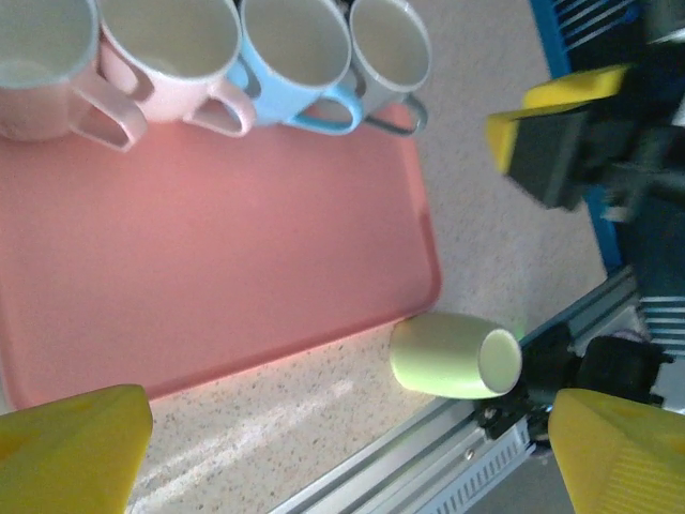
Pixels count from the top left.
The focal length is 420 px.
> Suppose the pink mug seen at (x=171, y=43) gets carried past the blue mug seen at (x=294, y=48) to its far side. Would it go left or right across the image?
Right.
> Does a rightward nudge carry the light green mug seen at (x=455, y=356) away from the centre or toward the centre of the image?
Away from the centre.
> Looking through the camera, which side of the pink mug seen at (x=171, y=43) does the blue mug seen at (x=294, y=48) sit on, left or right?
Right.
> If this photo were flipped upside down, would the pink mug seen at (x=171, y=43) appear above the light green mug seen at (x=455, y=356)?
No.
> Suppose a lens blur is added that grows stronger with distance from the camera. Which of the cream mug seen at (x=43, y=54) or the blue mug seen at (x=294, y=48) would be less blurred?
The cream mug.
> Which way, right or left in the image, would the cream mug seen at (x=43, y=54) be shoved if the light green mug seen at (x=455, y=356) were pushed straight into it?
Left.
